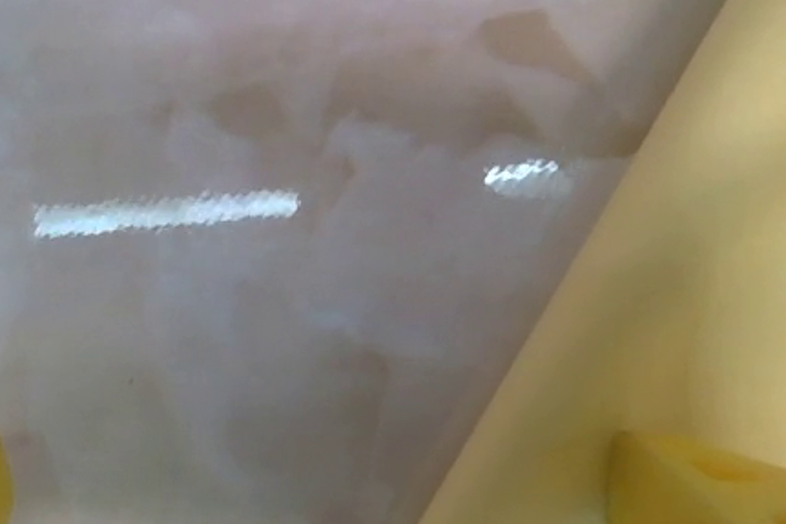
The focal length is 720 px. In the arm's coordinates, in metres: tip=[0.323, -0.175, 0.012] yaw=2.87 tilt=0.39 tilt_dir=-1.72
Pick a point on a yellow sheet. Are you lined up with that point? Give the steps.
Yellow sheet: pixel (719, 311)
Going straight down, the gripper lands at: (304, 452)
Gap right in the picture ≈ 0.053 m
Gap up in the picture ≈ 0.022 m
Picture right, in the arm's axes = (cos(yaw), sin(yaw)) = (cos(2.87), sin(2.87)) = (-0.963, 0.268)
Picture up, in the arm's axes = (-sin(yaw), cos(yaw)) = (-0.268, -0.963)
Move = gap right * picture right + gap up * picture up = 0.053 * (-0.963, 0.268) + 0.022 * (-0.268, -0.963) = (-0.057, -0.007) m
Target = tip + move = (0.323, -0.175) + (-0.057, -0.007) = (0.266, -0.182) m
Length of the move = sqrt((-0.057)^2 + (-0.007)^2) = 0.057 m
Lined up (within 0.02 m)? 0.057 >= 0.02, so no
